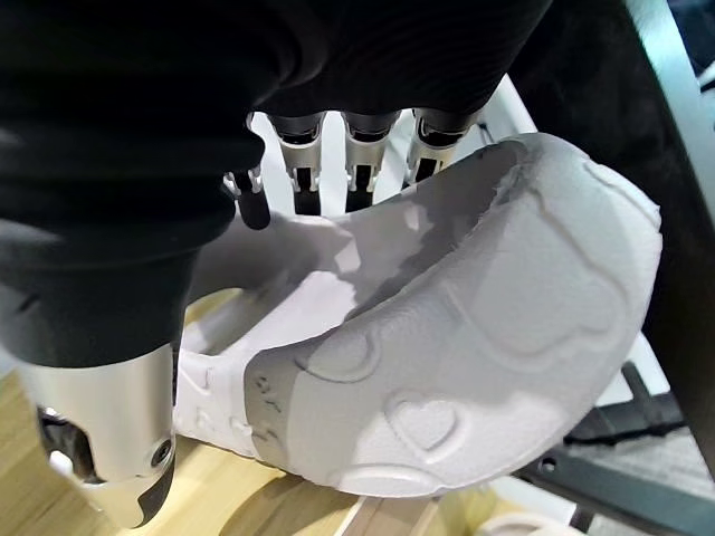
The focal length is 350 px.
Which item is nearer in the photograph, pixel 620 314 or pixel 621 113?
pixel 620 314

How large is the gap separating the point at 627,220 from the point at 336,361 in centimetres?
6.9

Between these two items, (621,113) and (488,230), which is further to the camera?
(621,113)

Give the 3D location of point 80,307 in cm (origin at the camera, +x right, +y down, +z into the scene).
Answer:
(-4.1, 0.4, 5.6)

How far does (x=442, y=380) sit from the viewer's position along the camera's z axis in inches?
3.10

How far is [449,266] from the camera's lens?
0.249 ft

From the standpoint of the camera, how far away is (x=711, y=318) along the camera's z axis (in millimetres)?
111

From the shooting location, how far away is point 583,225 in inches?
2.89

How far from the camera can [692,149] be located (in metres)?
0.099

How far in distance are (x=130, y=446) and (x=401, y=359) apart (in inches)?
2.42

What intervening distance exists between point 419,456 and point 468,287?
0.142 feet

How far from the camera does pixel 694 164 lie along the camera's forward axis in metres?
0.100

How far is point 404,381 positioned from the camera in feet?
0.262

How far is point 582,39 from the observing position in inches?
4.19

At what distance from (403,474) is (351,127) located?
0.356ft

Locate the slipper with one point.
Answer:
(469, 336)

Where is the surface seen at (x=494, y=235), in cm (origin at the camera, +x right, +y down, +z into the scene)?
(3.3, -1.1, 7.5)

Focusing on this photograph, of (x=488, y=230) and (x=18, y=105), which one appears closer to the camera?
(x=18, y=105)
